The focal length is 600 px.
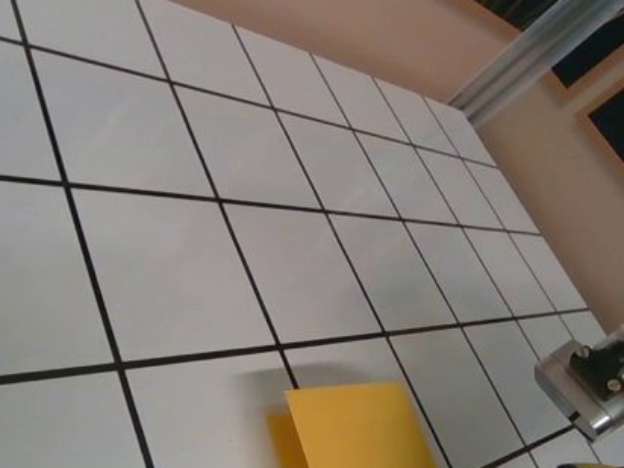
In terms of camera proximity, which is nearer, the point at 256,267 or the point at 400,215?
the point at 256,267

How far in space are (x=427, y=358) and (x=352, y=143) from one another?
0.689 ft

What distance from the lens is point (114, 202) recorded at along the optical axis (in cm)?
30.7

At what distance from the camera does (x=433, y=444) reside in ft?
1.204

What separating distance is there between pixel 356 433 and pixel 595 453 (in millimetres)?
311

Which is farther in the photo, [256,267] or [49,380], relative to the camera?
[256,267]

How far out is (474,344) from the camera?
47.5cm

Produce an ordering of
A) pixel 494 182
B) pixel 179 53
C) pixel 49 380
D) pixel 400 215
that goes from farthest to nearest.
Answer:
pixel 494 182, pixel 400 215, pixel 179 53, pixel 49 380

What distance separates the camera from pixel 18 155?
0.283m

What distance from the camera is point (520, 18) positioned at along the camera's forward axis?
2.421ft

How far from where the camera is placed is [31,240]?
25.9 cm

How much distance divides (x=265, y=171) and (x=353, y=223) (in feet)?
0.271

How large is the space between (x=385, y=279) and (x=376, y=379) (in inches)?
3.73

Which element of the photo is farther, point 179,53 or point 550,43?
point 550,43

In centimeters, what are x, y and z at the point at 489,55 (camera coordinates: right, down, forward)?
(21.6, -21.8, 77.4)

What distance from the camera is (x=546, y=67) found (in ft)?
2.549

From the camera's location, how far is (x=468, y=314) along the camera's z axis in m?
0.497

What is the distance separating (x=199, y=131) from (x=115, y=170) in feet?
0.284

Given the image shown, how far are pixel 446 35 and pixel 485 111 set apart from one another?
0.513ft

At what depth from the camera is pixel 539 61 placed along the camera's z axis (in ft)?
2.542

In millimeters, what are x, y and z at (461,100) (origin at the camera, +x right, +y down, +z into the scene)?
(193, -174, 821)

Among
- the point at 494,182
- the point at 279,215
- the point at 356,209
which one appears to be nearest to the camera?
the point at 279,215

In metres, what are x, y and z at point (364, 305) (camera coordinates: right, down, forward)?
(0.034, 0.048, 0.404)
